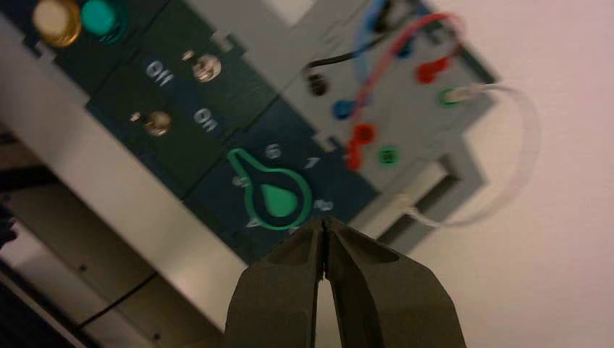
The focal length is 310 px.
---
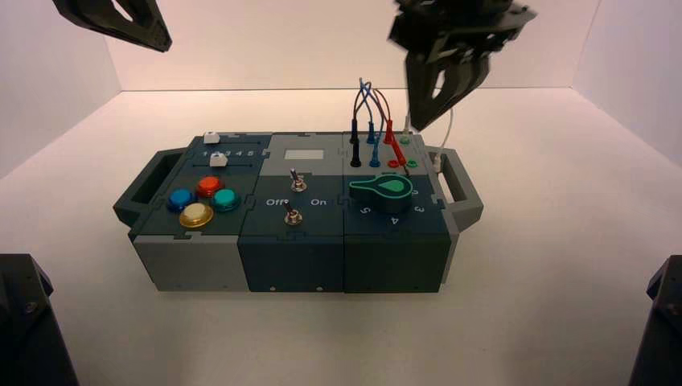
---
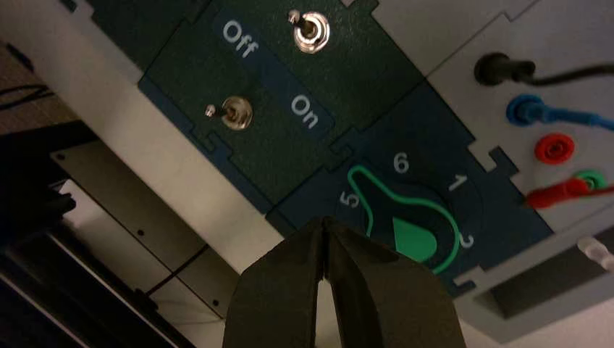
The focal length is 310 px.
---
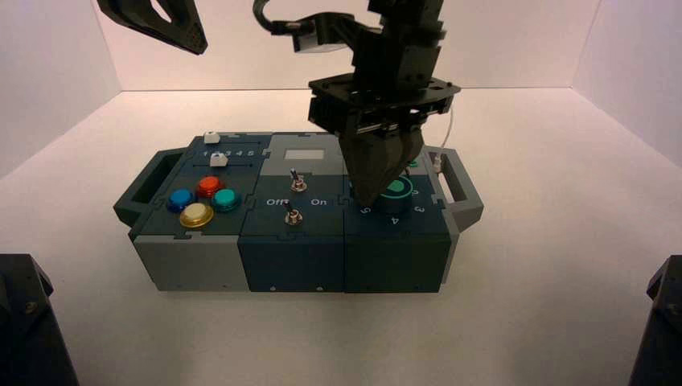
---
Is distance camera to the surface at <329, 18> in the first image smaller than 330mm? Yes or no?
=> yes
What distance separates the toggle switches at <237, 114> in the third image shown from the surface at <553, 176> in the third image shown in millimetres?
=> around 152mm
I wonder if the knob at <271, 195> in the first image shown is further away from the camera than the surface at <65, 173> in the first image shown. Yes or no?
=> no
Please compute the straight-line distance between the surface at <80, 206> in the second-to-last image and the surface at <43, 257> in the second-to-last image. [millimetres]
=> around 127mm
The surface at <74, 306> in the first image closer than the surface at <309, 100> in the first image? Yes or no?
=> no
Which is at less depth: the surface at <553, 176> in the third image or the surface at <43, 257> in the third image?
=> the surface at <553, 176> in the third image
